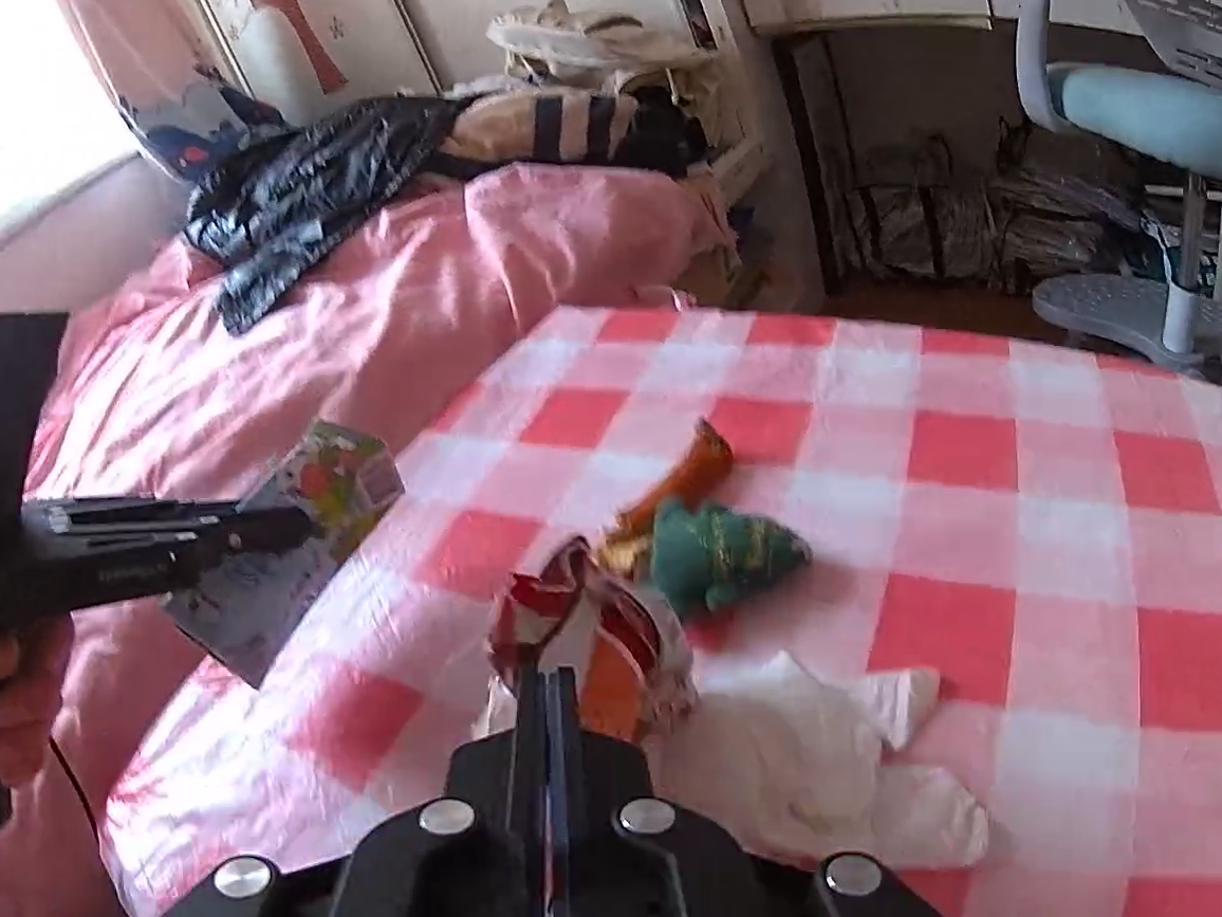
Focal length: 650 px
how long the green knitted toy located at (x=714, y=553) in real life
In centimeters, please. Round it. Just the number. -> 6
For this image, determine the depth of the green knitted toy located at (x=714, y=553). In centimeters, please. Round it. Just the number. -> 25
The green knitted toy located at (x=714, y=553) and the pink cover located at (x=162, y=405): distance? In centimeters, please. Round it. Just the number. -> 53
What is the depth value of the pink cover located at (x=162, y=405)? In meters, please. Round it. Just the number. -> 0.54
